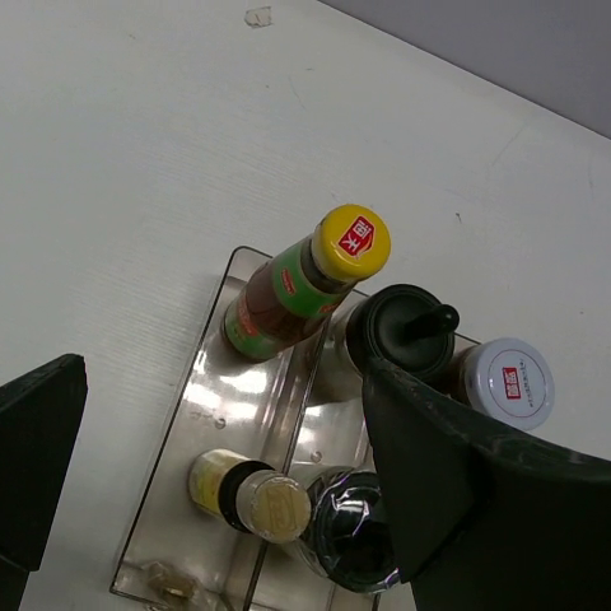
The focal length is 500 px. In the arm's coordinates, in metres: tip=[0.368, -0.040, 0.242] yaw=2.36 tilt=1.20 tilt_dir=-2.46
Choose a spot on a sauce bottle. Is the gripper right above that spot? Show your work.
Sauce bottle: at (295, 289)
Spot straight below the gripper: (151, 423)
Gap right in the image ~ 0.055 m
Gap up in the image ~ 0.057 m
Image right, in the arm's axes = (cos(yaw), sin(yaw)) = (cos(2.36), sin(2.36)) = (-0.710, 0.704)
Image up, in the arm's axes = (-sin(yaw), cos(yaw)) = (-0.704, -0.710)
Move = gap right * image right + gap up * image up = 0.055 * (-0.710, 0.704) + 0.057 * (-0.704, -0.710) = (-0.079, -0.002) m
Target = tip + move = (0.368, -0.040) + (-0.079, -0.002) = (0.289, -0.042) m
Length of the move = sqrt((-0.079)**2 + (-0.002)**2) = 0.079 m
Lined up (within 0.02 m)? 0.079 >= 0.02, so no
